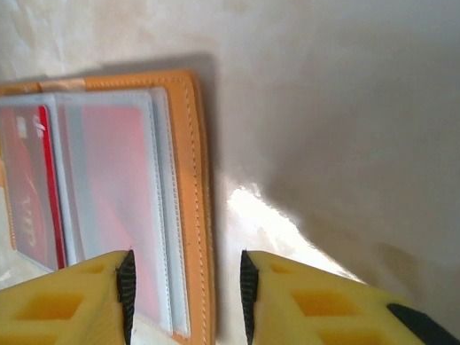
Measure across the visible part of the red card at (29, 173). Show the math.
Actual size ~ 8.7 cm
Edges: (21, 107), (40, 264)
Apparent size = sqrt((40 - 21)**2 + (264 - 107)**2) = 158 px
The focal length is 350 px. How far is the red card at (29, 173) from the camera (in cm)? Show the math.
Depth = focal length * actual size / apparent size = 350 * 8.7 / 158 = 19.3 cm
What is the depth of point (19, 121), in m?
0.180
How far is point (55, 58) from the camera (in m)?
0.168
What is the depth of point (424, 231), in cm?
8.2
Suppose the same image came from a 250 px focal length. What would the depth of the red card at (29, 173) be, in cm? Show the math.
Depth = focal length * actual size / apparent size = 250 * 8.7 / 158 = 13.8 cm
